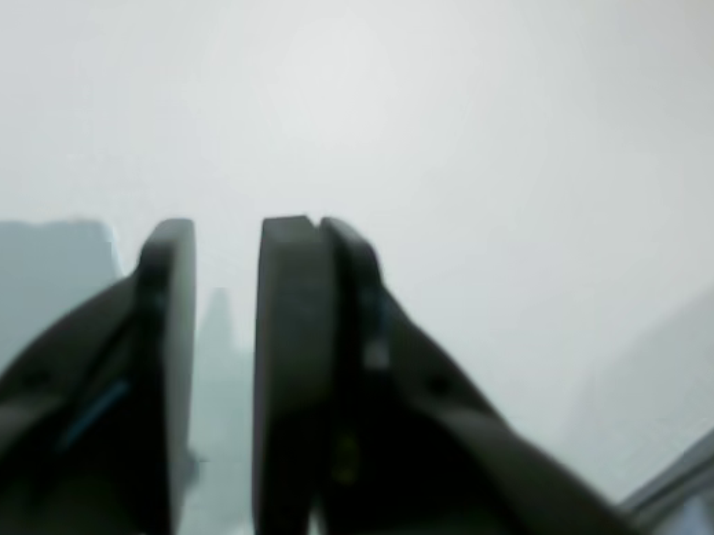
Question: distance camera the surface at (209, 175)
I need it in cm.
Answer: 17.3 centimetres

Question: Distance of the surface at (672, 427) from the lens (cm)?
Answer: 20.8 centimetres

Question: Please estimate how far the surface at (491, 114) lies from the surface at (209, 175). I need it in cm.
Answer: 6.9 centimetres

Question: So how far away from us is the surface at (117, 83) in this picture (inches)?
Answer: 6.6 inches

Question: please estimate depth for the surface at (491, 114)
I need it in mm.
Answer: 186 millimetres

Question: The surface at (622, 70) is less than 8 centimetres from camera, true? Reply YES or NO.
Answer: NO

